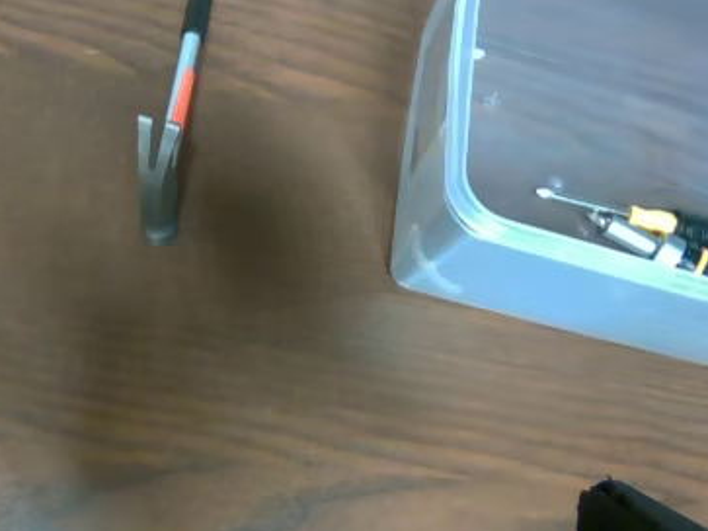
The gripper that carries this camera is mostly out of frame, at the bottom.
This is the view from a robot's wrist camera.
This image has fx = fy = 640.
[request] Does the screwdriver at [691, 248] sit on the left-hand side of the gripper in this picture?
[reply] no
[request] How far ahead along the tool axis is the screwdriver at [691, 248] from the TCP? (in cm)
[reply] 22.8 centimetres
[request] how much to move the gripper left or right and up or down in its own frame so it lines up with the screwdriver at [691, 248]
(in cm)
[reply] right 21.4 centimetres, down 5.3 centimetres
